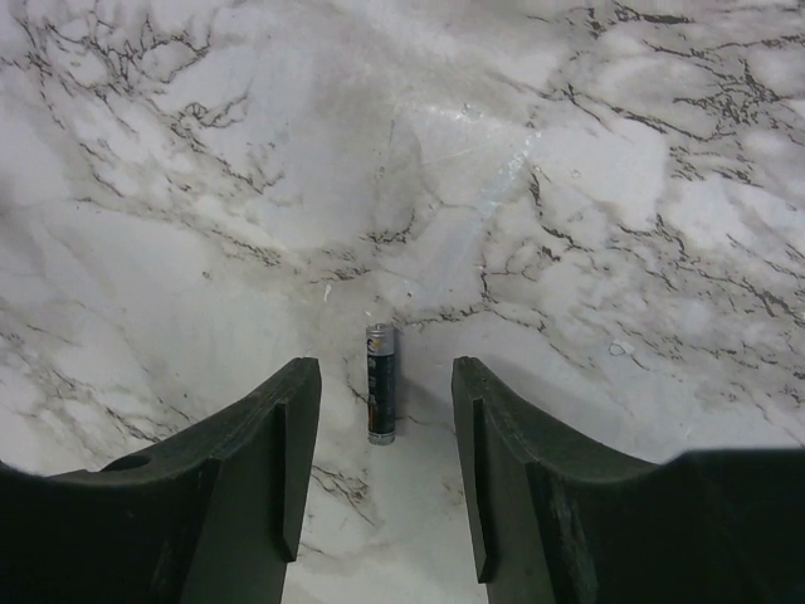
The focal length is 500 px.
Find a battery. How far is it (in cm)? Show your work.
Location: (379, 334)
Opposite edges: (380, 323), (382, 444)
Span in pixels = √((382 - 380)² + (444 - 323)²) = 121 px
Physical span ≈ 4.4 cm
Distance from the camera = focal length · physical span / span in pixels = 500 · 4.4 / 121 = 18.2 cm
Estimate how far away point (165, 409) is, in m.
0.211
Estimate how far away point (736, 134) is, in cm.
14.0
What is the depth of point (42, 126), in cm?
20.7
